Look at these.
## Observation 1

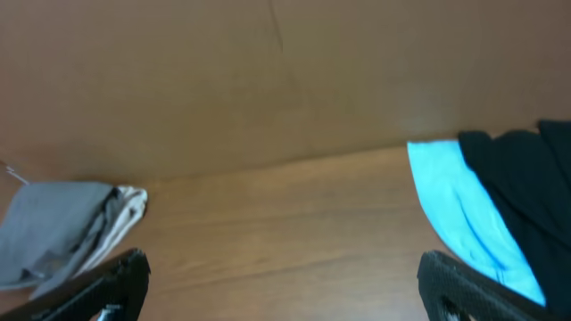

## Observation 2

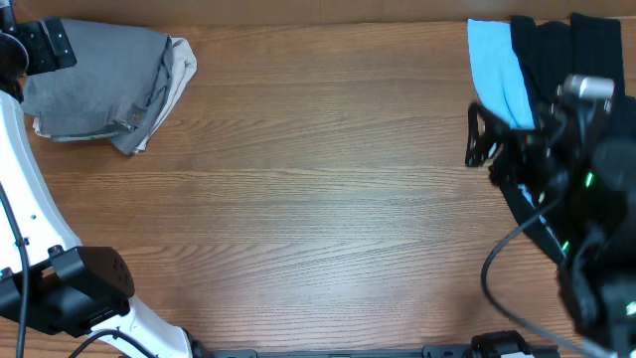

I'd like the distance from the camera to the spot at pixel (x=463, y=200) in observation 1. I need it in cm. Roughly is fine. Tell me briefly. Roughly 51 cm from the viewpoint.
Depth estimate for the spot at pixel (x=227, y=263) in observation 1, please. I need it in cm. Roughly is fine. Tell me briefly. That's 56 cm.
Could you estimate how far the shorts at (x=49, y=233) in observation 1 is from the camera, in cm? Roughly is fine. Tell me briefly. Around 64 cm.
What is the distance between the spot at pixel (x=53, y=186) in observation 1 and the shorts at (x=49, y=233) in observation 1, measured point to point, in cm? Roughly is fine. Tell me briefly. The distance is about 14 cm.
